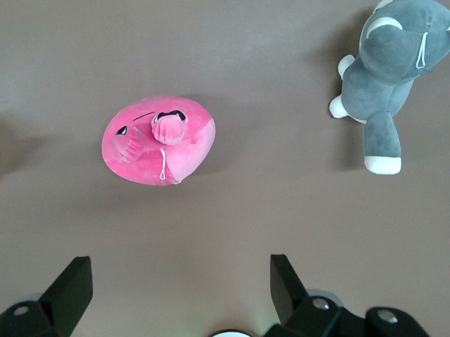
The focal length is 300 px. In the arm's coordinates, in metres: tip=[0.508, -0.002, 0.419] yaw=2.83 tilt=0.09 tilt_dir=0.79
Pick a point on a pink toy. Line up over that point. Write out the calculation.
Pink toy: pixel (158, 139)
Where the gripper would land: (200, 148)
Offset right in the picture: about -0.054 m
Offset up in the picture: about 0.026 m
Picture right, in the arm's axes = (cos(yaw), sin(yaw)) = (cos(2.83), sin(2.83)) = (-0.952, 0.307)
Picture up, in the arm's axes = (-sin(yaw), cos(yaw)) = (-0.307, -0.952)
Move = offset right * picture right + offset up * picture up = -0.054 * (-0.952, 0.307) + 0.026 * (-0.307, -0.952) = (0.043, -0.041) m
Goal = tip + move = (0.508, -0.002) + (0.043, -0.041) = (0.551, -0.043) m
Length of the move = sqrt(0.043^2 + (-0.041)^2) = 0.059 m
Already lined up (within 0.02 m)? 0.059 >= 0.02, so no
